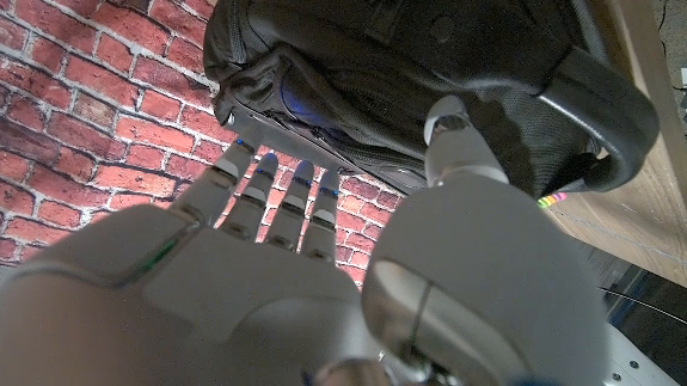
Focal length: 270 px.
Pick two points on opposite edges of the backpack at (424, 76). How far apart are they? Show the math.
Actual span ≈ 38.7 cm
Edges: (207, 76), (621, 76)
Span in the image = 621 - 207 = 414 px
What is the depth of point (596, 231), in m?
0.553
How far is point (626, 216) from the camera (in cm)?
39.2
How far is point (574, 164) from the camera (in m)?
0.189
